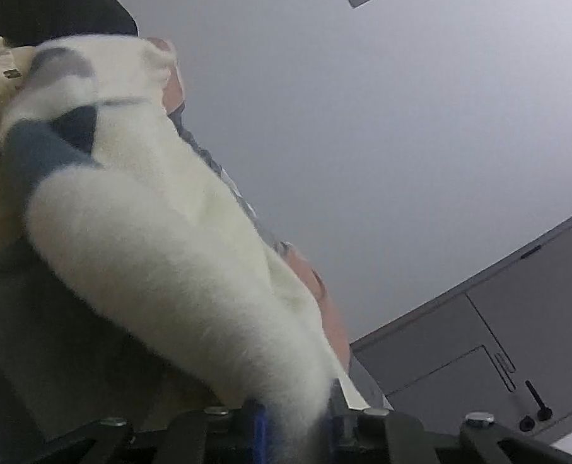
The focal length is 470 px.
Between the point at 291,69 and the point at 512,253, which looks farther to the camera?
the point at 512,253

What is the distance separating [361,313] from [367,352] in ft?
0.588

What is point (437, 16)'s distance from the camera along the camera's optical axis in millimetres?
1560

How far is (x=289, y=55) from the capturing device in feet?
5.286

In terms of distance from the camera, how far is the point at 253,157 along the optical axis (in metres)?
1.758

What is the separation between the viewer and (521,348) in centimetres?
151.9

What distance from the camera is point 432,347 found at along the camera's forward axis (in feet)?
5.907

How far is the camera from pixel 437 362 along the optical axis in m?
1.709

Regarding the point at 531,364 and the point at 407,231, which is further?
the point at 407,231

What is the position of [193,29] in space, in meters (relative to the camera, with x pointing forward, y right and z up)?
(1.551, -0.329, 0.729)

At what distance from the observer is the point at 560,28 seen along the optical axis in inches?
61.72

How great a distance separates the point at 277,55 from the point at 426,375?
1314 millimetres

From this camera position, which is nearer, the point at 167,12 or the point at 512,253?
the point at 167,12

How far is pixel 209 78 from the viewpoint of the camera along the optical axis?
1.629 meters

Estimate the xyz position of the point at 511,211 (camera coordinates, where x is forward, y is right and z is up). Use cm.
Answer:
(189.1, 97.5, 10.8)

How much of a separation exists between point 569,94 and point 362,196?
1.013 metres

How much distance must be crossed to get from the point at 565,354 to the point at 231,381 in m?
1.629

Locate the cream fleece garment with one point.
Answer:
(173,263)
